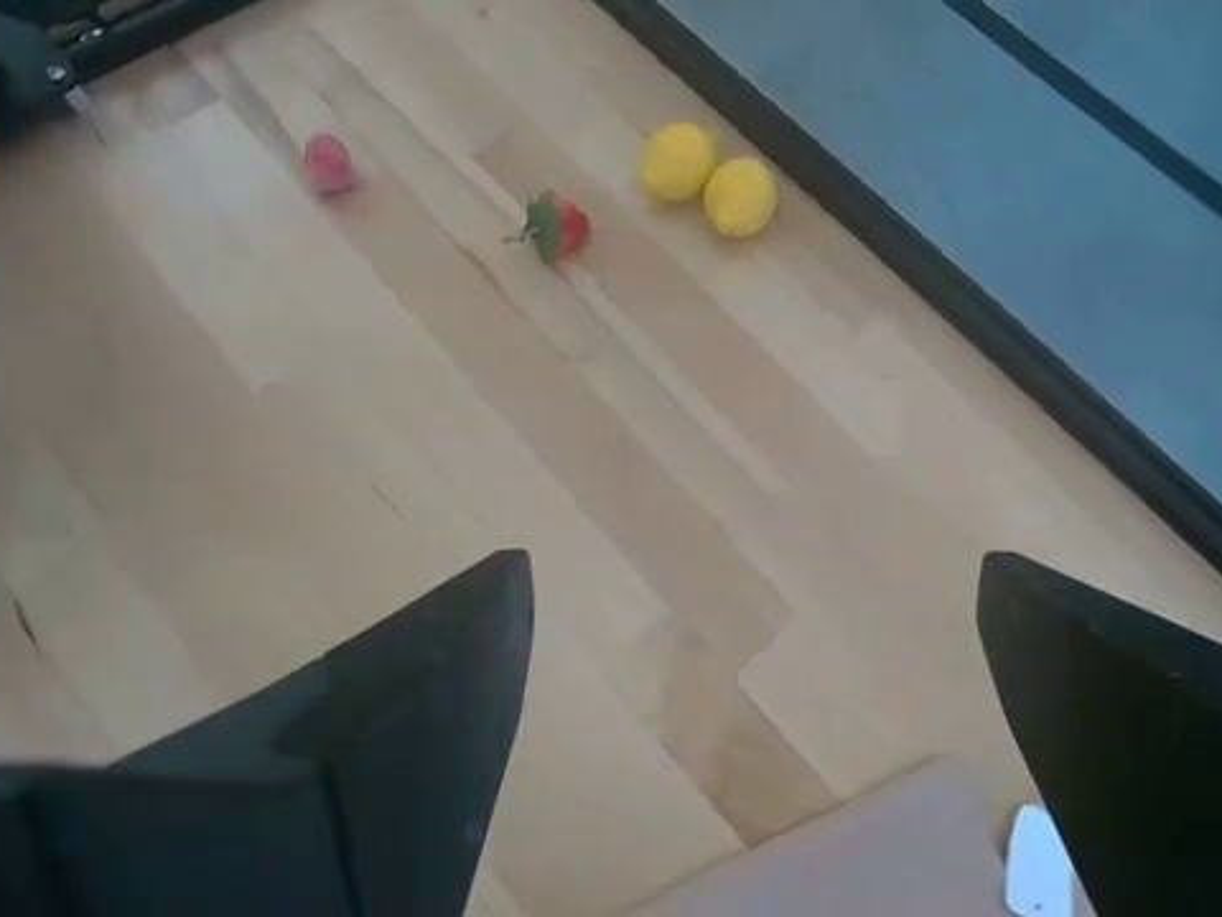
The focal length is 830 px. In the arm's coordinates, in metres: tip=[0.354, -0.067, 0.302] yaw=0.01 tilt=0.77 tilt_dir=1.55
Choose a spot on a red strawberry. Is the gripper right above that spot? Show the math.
Red strawberry: pixel (558, 225)
Spot straight below the gripper: (699, 755)
Gap right in the image ≈ -0.083 m
Gap up in the image ≈ 0.288 m
Image right, in the arm's axes = (cos(yaw), sin(yaw)) = (cos(0.01), sin(0.01)) = (1.000, 0.010)
Image up, in the arm's axes = (-sin(yaw), cos(yaw)) = (-0.010, 1.000)
Move = gap right * image right + gap up * image up = -0.083 * (1.000, 0.010) + 0.288 * (-0.010, 1.000) = (-0.086, 0.287) m
New position = tip + move = (0.354, -0.067) + (-0.086, 0.287) = (0.268, 0.220) m
Length of the move = sqrt((-0.086)^2 + 0.287^2) = 0.300 m
Lined up (within 0.02 m)? 0.300 >= 0.02, so no
